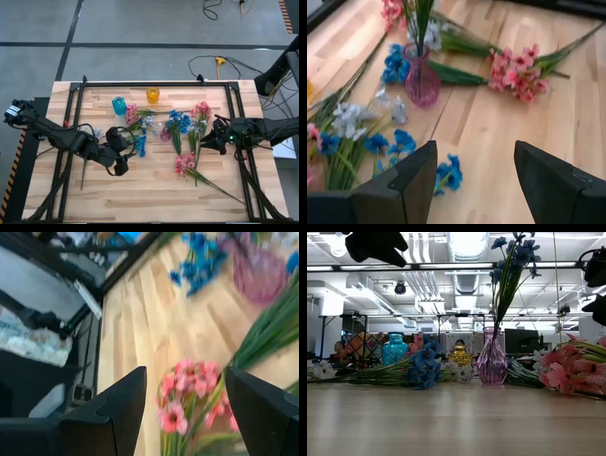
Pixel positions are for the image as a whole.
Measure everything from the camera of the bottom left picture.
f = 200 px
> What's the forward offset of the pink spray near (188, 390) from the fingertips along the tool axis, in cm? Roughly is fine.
11
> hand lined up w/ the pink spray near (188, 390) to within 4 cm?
no
